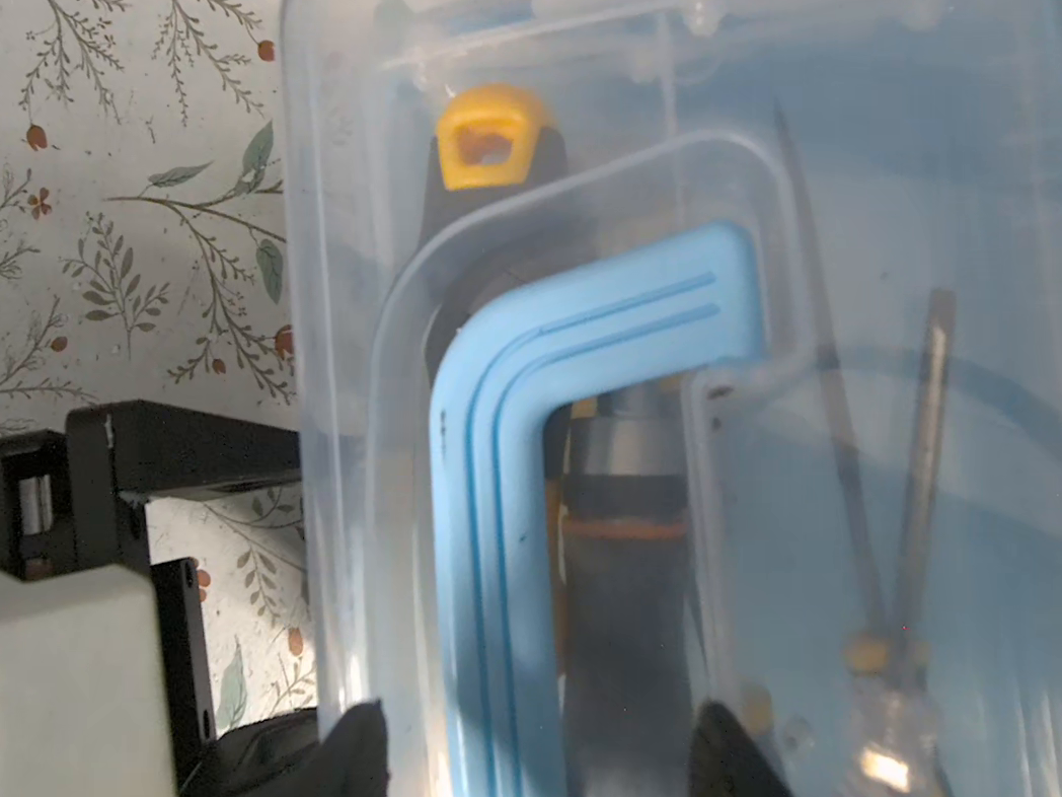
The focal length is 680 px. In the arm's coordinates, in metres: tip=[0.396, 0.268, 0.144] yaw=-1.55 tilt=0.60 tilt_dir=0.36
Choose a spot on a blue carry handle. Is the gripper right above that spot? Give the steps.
Blue carry handle: pixel (653, 312)
Going straight down, the gripper lands at: (548, 715)
Error right in the image: about 0.018 m
Error up in the image: about 0.057 m
Image right, in the arm's axes = (cos(yaw), sin(yaw)) = (cos(-1.55), sin(-1.55)) = (0.021, -1.000)
Image up, in the arm's axes = (-sin(yaw), cos(yaw)) = (1.000, 0.021)
Move = error right * image right + error up * image up = 0.018 * (0.021, -1.000) + 0.057 * (1.000, 0.021) = (0.057, -0.017) m
Goal = tip + move = (0.396, 0.268) + (0.057, -0.017) = (0.453, 0.251) m
Distance to move = sqrt(0.057^2 + (-0.017)^2) = 0.059 m
Lined up (within 0.02 m)? 0.059 >= 0.02, so no
